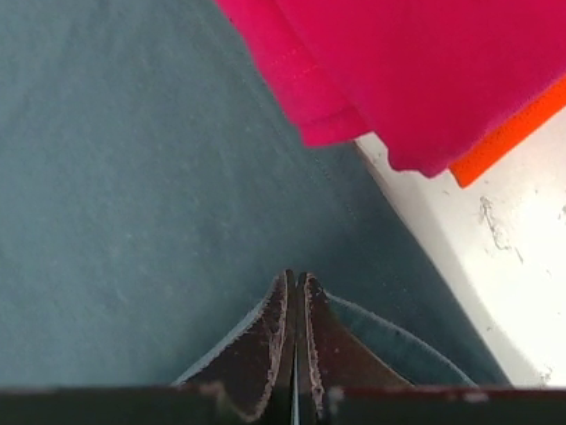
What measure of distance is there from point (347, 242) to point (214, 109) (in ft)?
0.269

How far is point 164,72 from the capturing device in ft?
0.803

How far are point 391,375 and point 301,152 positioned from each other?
154mm

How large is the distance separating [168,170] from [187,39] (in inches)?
2.29

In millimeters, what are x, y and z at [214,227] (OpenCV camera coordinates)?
(-31, 7, 245)

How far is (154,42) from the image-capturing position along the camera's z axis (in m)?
0.245

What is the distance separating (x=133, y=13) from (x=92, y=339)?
0.158m

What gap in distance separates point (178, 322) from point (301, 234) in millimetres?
75

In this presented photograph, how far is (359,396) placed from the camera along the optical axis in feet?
0.111

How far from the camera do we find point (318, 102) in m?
0.159

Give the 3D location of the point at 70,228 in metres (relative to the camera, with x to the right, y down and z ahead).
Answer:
(-0.104, 0.008, 0.270)

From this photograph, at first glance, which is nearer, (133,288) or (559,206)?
(559,206)

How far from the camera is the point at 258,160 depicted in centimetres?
23.5

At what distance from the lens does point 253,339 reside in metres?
0.100

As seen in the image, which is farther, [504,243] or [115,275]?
[115,275]

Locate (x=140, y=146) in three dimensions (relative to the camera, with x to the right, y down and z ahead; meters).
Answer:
(-0.065, -0.030, 0.253)

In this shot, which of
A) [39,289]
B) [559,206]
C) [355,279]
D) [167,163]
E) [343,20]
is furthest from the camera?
[39,289]

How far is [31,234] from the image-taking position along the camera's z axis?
27.8 centimetres

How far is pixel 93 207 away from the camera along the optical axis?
0.264 meters

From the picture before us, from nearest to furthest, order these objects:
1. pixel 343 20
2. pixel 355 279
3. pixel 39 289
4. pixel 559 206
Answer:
pixel 343 20, pixel 559 206, pixel 355 279, pixel 39 289

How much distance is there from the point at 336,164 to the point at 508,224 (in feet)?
0.234

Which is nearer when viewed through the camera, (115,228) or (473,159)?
(473,159)

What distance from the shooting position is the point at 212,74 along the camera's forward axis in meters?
0.237
